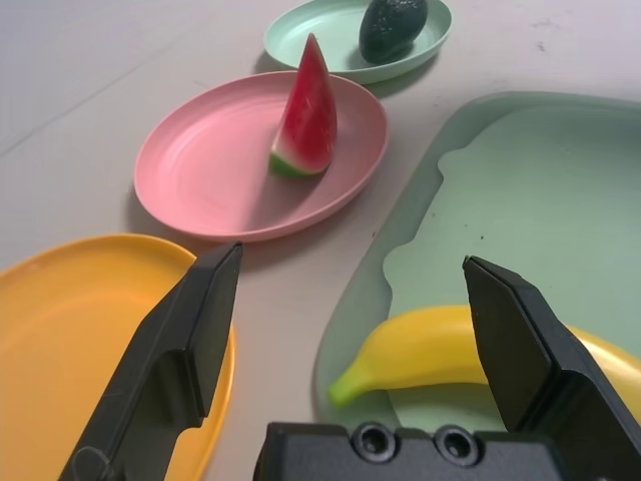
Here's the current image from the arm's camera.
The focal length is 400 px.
camera depth of the surface at 477,93 ... 34.3 centimeters.
the dark avocado observed depth ... 36.6 centimeters.
sensor-to-surface at 149,450 distance ... 7.3 centimeters.
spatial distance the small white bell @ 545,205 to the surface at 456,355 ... Not in view.
